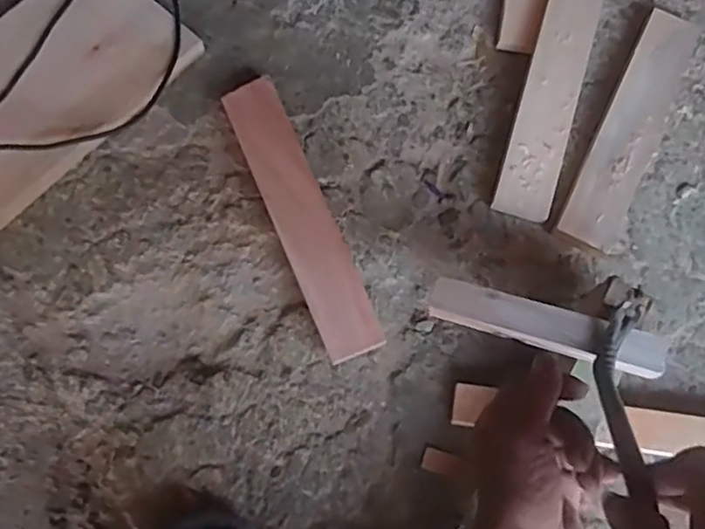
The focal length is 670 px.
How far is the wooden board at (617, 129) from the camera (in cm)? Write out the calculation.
Endpoints: (681, 18), (582, 241)
Physical span: about 29.7 cm
Span in pixels = sqrt((681 - 582)^2 + (241 - 18)^2) = 244 px
Depth = focal length * physical span / span in pixels = 670 * 29.7 / 244 = 81.6 cm
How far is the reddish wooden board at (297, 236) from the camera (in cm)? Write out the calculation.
Endpoints: (245, 84), (360, 355)
Physical span: about 34.2 cm
Span in pixels = sqrt((360 - 245)^2 + (355 - 84)^2) = 294 px
Depth = focal length * physical span / span in pixels = 670 * 34.2 / 294 = 77.9 cm
